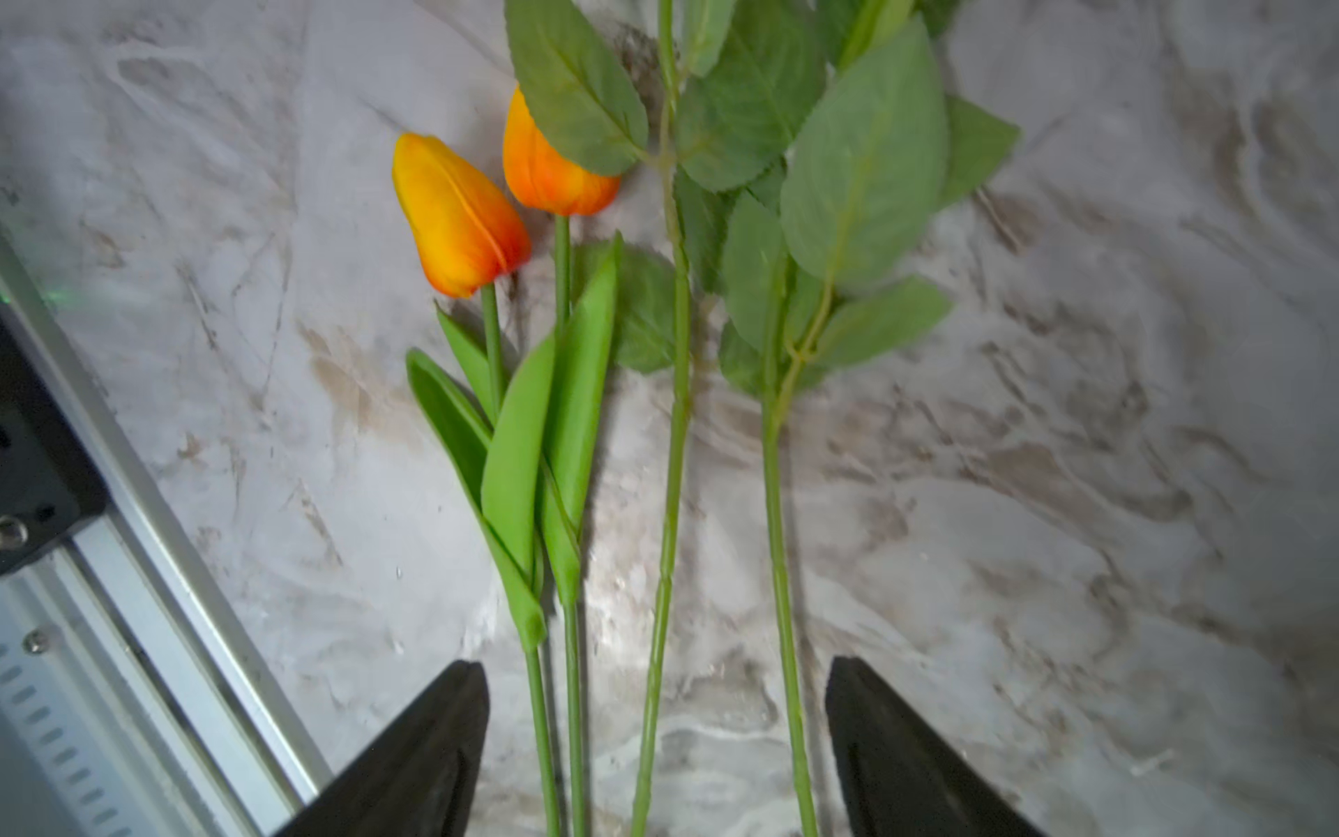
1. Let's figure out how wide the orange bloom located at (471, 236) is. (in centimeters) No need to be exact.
The orange bloom located at (471, 236) is roughly 3 cm across.
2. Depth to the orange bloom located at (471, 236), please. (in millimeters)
From the lens, the orange bloom located at (471, 236) is about 140 mm away.
